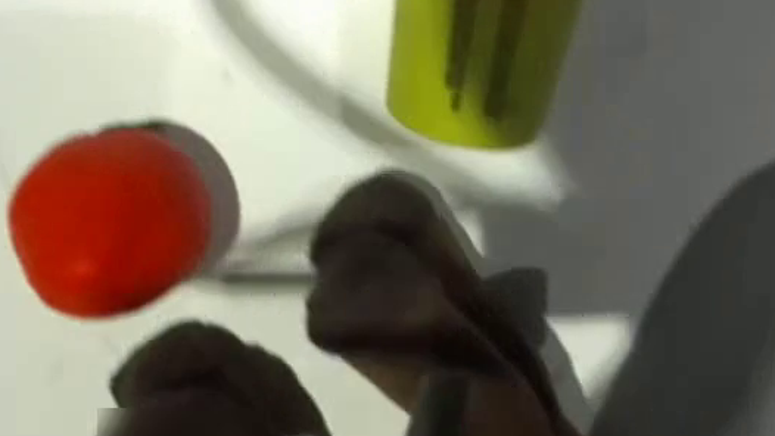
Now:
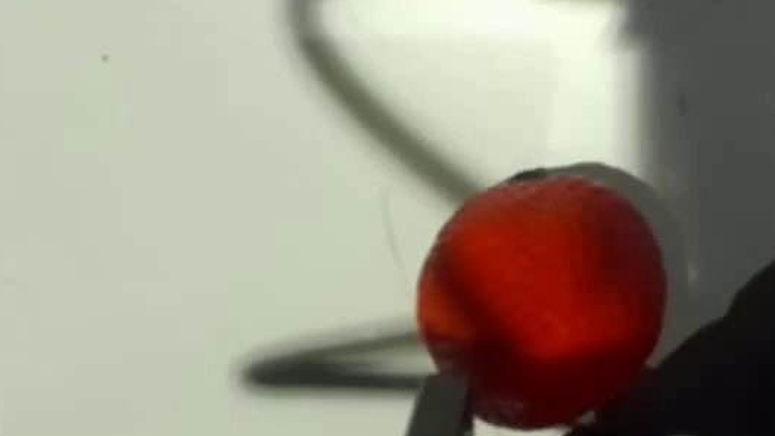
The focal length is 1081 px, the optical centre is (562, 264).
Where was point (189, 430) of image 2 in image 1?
out of view
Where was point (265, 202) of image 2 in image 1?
out of view
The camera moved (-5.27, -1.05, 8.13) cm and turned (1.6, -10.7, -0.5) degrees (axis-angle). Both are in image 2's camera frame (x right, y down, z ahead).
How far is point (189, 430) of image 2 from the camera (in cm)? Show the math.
Same point in image 1: out of view, so can't triangulate
Estimated depth ≈ 24.2 cm
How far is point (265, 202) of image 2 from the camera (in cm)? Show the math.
Same point in image 1: out of view, so can't triangulate
Estimated depth ≈ 22.1 cm
